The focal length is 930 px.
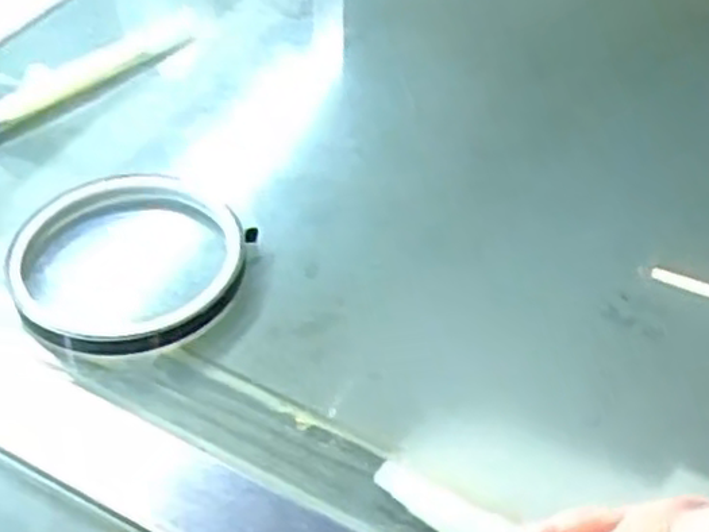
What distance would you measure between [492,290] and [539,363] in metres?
0.035

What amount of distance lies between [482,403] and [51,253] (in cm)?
17.6

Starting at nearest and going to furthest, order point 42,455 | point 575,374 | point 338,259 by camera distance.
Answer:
point 42,455
point 575,374
point 338,259

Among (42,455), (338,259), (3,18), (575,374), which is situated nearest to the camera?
(42,455)

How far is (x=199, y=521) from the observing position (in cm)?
27.3

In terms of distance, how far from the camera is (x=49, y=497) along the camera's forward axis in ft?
0.922

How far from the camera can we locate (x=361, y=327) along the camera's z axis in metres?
0.332

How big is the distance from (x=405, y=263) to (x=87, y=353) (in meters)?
0.121

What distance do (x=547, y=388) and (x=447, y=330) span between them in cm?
4.0

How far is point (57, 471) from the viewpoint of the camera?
0.287m

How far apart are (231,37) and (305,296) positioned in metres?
0.197

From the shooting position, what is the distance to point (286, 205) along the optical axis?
14.82 inches

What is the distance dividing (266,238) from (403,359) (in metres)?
0.079

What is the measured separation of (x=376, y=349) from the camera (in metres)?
0.325

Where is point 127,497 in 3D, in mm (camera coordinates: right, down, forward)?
(-68, 70, 281)

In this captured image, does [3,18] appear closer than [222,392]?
No

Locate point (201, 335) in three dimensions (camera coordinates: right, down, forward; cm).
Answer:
(-5.4, 2.5, 32.8)

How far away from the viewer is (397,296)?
342 millimetres

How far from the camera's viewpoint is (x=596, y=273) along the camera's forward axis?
1.140ft

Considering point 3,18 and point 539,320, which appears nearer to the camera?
point 539,320

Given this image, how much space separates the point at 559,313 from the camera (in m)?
0.338

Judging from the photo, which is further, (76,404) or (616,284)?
(616,284)

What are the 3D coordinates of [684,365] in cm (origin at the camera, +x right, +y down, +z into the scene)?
(11.5, 3.5, 32.3)
